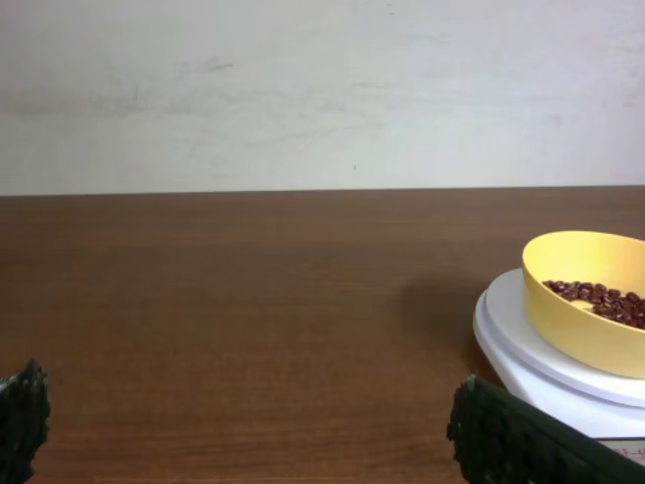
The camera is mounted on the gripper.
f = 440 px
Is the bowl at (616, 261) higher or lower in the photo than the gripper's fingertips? higher
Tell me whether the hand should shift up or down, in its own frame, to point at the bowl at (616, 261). down
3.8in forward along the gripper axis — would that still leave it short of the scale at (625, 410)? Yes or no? yes
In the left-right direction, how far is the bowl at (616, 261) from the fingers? 10.6in right
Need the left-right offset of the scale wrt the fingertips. 8.8in right
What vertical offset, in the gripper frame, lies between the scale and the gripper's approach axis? 5.3in down
